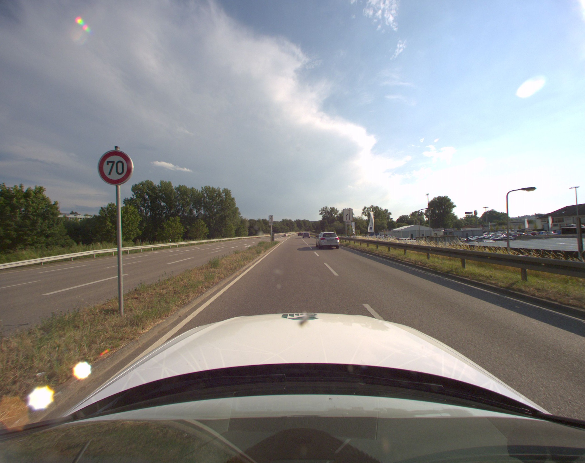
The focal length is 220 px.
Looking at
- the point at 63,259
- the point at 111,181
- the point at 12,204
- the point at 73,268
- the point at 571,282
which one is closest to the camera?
the point at 111,181

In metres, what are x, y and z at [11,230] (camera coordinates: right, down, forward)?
(-31.15, 0.02, 23.95)

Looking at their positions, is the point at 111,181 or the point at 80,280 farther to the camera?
the point at 80,280

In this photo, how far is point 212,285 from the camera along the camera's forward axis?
232 inches

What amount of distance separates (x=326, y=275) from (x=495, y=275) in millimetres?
4863

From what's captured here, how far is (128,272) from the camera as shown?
1017cm

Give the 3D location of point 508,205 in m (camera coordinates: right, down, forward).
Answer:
(12.31, -1.40, 12.73)

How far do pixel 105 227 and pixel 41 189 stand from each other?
11.0 metres

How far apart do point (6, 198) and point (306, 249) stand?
115ft

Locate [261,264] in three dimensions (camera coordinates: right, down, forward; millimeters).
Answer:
(-1674, 1595, 10334)

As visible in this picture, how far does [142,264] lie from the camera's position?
1301cm

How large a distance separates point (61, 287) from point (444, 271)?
12821 millimetres

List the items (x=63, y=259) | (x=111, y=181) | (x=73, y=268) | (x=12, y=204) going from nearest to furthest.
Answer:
(x=111, y=181) < (x=73, y=268) < (x=63, y=259) < (x=12, y=204)

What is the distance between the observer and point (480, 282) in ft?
19.2

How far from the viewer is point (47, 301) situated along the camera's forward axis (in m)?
5.40

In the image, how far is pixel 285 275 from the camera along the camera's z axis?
7.58 meters

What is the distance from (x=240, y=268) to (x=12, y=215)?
1328 inches

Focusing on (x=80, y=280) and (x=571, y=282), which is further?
(x=80, y=280)

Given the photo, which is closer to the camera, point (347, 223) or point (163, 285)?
point (163, 285)

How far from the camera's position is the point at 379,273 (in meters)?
7.84

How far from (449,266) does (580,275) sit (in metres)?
3.51

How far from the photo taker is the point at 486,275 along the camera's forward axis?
6.23 m

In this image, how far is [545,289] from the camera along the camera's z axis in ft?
15.4
